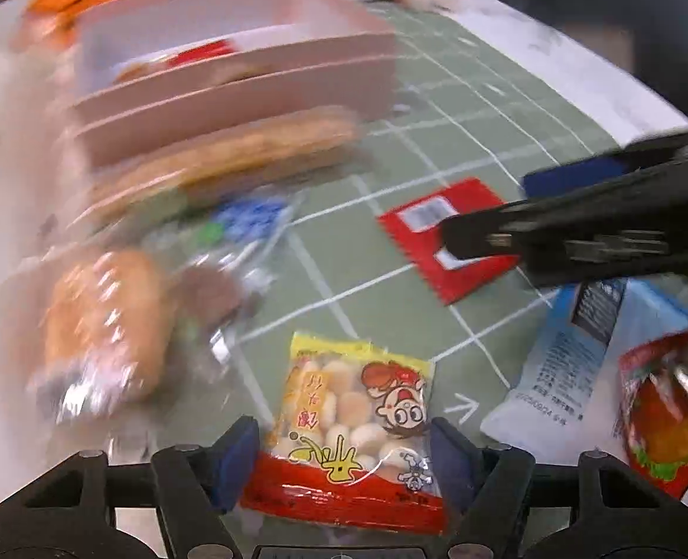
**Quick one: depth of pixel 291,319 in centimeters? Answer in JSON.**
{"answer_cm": 19.9}

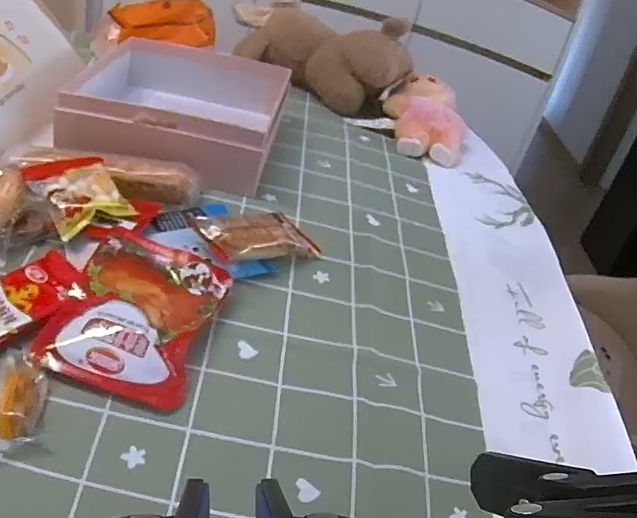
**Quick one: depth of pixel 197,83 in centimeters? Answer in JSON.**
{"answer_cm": 65.6}

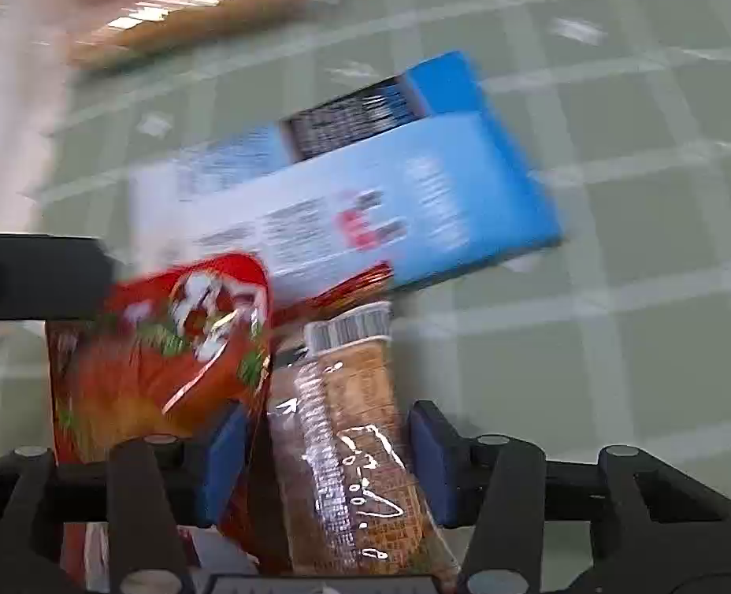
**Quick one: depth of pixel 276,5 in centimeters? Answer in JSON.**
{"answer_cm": 25.7}

